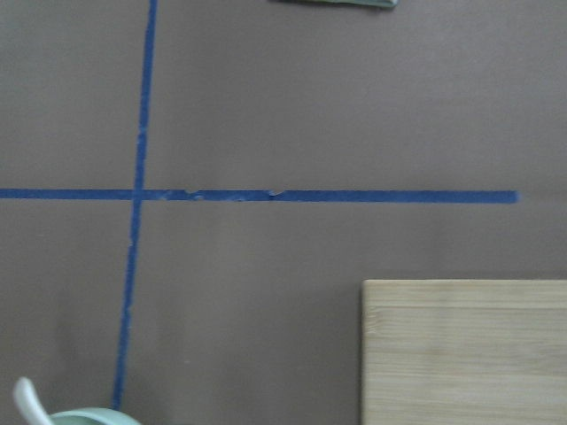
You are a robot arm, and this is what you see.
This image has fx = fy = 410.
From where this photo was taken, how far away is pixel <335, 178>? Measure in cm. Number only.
35

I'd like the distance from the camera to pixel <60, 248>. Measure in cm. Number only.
39

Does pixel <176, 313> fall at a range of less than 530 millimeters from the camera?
Yes

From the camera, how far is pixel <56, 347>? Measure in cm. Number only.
38

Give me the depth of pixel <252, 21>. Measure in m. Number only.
0.38

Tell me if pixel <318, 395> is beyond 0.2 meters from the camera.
Yes

